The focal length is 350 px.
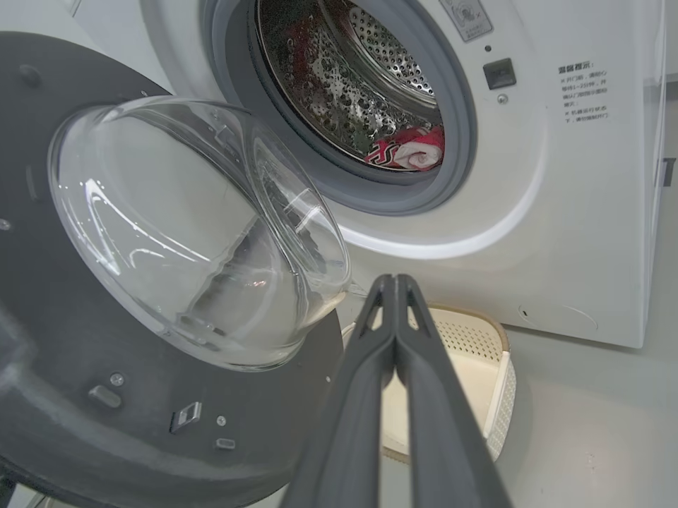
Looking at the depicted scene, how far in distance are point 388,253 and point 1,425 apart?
0.45 m

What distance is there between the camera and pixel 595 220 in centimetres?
29.4

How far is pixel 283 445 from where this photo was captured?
256 mm

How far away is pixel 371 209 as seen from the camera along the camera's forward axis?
0.48 m

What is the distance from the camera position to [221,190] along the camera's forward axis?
0.28 meters

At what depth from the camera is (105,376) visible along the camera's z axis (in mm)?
182

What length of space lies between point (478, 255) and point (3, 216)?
0.41 meters

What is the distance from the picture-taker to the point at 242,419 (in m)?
0.24

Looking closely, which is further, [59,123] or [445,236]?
[445,236]

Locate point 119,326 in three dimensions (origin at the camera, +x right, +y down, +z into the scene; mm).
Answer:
(-122, 41, 203)

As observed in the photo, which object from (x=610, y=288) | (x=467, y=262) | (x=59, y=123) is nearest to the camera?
(x=59, y=123)

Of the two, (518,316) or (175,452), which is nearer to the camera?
(175,452)

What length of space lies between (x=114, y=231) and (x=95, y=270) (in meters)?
0.03

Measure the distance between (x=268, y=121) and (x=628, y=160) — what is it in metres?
0.41

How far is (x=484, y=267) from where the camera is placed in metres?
0.43

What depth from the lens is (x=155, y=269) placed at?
0.23 metres

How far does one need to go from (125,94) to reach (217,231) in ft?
0.49

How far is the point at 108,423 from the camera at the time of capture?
170mm

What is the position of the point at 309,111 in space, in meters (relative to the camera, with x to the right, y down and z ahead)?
(-0.041, -0.209, 0.529)

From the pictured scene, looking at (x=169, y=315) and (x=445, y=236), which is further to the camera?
(x=445, y=236)

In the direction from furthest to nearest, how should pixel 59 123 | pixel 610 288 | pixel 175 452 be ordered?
pixel 610 288
pixel 59 123
pixel 175 452

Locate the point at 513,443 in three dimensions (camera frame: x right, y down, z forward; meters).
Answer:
(0.253, 0.276, 0.456)

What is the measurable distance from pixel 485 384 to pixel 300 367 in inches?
14.11
